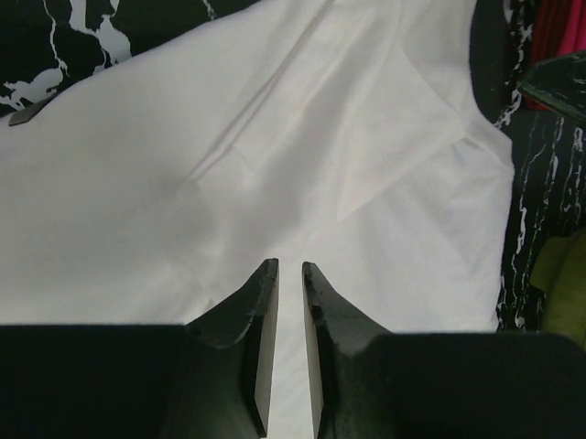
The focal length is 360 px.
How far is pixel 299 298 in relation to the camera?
0.706ft

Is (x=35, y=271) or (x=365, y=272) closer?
(x=35, y=271)

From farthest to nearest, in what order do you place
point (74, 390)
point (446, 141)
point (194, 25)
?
1. point (446, 141)
2. point (194, 25)
3. point (74, 390)

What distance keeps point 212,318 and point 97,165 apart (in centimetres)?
9.7

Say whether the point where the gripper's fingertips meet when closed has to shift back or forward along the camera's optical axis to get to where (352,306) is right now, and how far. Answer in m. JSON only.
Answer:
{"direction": "back", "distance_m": 0.054}

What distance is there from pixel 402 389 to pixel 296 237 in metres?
0.171

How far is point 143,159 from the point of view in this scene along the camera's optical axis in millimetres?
154

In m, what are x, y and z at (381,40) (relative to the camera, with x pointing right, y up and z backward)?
(0.050, 0.106, -0.206)

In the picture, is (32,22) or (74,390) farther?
(32,22)

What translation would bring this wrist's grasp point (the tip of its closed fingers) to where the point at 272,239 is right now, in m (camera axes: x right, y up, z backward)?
(-0.010, 0.010, -0.046)

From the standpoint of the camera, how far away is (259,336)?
7.5 centimetres

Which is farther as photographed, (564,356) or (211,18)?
(211,18)

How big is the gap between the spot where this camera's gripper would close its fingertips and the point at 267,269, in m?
0.021

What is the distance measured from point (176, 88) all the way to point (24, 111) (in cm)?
5.6

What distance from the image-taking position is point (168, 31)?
0.498 feet

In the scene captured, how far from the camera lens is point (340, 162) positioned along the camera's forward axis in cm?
20.8

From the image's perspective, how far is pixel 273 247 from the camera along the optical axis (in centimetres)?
19.6

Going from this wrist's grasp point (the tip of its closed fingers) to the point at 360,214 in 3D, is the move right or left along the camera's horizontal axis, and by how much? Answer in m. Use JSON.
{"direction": "right", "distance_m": 0.044}

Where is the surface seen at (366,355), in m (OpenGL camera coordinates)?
(0.008, -0.015, -0.040)

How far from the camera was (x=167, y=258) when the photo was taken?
0.168m

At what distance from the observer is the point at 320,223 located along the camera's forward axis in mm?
210

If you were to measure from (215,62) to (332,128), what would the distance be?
0.238 feet

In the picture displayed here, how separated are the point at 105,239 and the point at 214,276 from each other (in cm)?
5.4

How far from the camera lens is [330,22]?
185mm

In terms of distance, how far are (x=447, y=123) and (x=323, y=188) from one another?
0.105 meters

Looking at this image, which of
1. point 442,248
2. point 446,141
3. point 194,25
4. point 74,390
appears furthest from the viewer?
point 442,248

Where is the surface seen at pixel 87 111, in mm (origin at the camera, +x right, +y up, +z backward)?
(-81, 44, -138)
